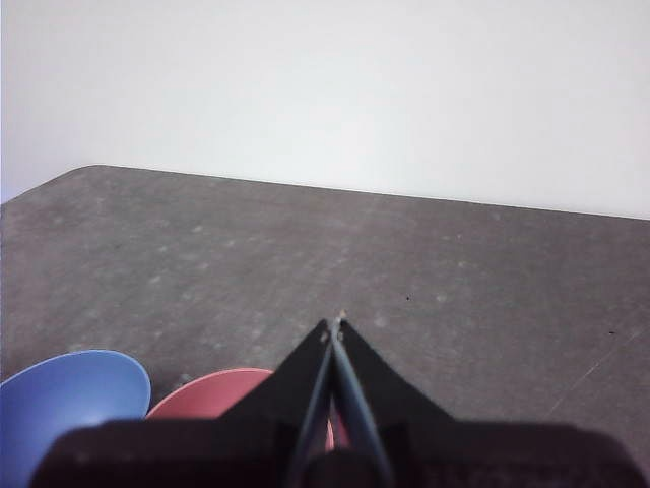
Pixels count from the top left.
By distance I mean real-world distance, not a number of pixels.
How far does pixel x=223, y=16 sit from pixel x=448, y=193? 48.0cm
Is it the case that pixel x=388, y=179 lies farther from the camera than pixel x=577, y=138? yes
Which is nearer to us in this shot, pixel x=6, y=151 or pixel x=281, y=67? pixel x=281, y=67
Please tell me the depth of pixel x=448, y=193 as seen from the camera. 79.7cm
